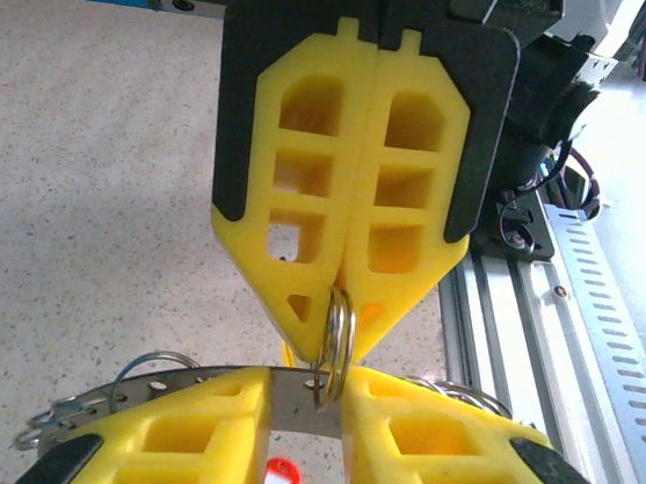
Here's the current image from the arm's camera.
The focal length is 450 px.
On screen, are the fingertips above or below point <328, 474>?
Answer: above
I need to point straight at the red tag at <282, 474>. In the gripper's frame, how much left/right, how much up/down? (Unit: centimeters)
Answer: left 1.3, down 17.0
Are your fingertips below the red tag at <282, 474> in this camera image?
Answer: no
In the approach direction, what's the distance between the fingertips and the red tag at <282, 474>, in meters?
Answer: 0.095
